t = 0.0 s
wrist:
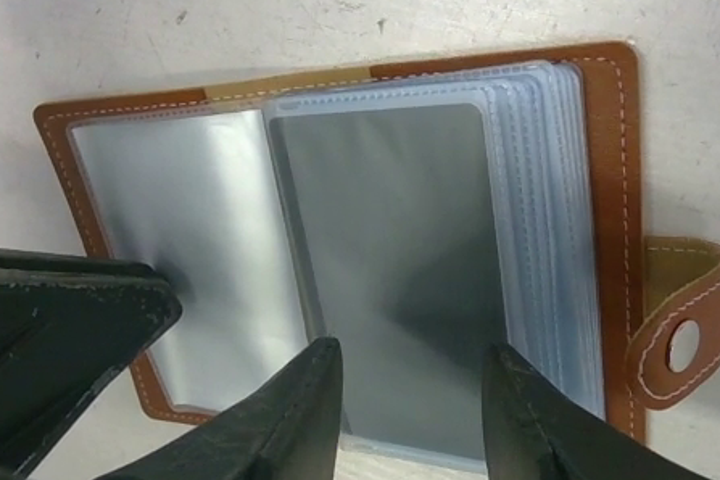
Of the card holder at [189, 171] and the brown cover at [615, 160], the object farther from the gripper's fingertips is the card holder.
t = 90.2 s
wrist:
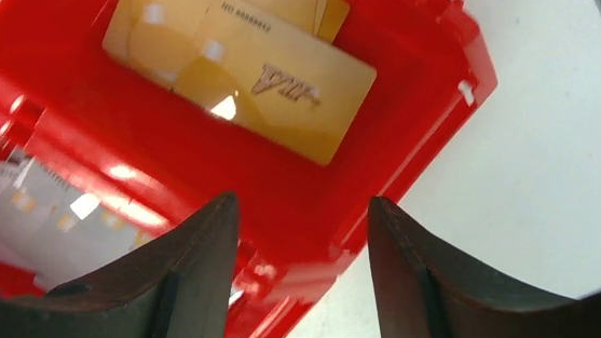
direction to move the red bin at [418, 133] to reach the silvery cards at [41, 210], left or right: left
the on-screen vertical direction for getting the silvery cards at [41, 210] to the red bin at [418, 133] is up
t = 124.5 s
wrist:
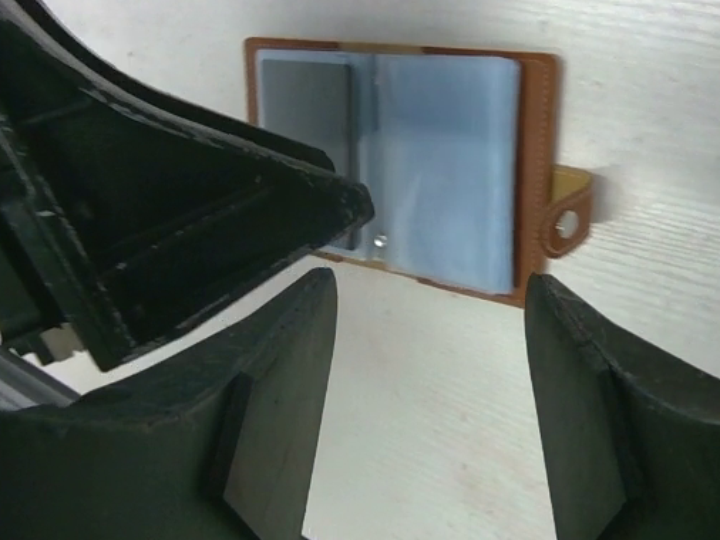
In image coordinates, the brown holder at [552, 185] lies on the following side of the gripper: right.
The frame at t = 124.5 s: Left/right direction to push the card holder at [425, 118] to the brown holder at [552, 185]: right.
